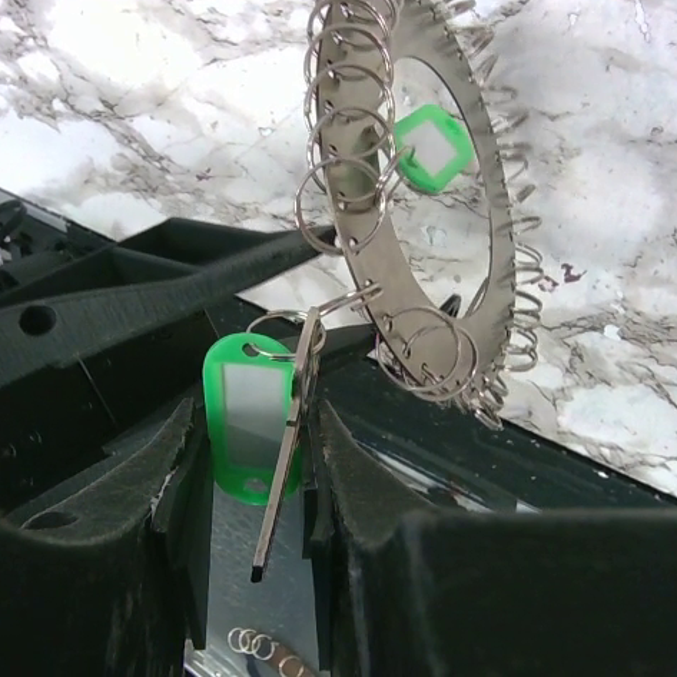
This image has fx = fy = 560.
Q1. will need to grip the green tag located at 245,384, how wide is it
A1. 1.7 centimeters

